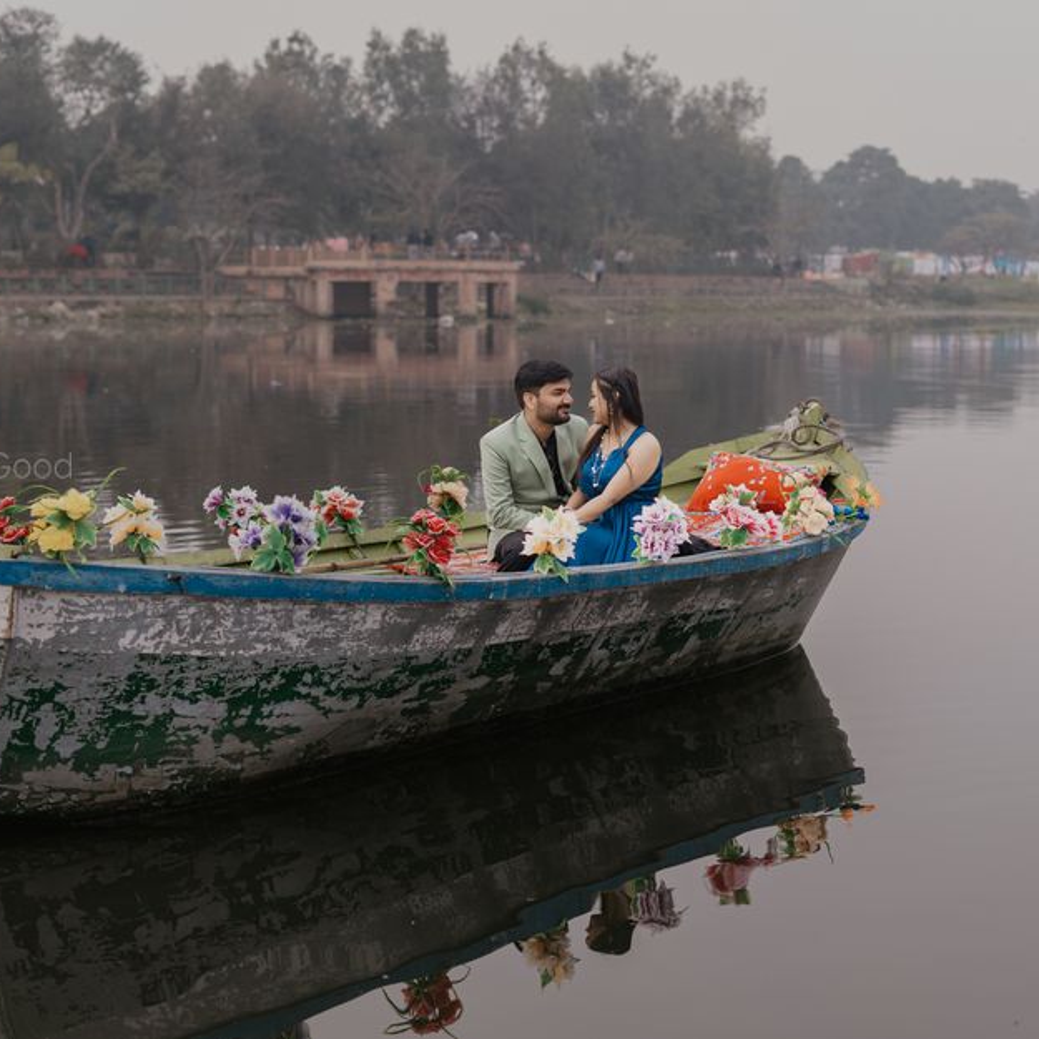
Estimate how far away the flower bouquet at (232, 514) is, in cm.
723.8
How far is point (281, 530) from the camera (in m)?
6.656
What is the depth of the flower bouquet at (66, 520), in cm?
595.3
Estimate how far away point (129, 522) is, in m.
6.711
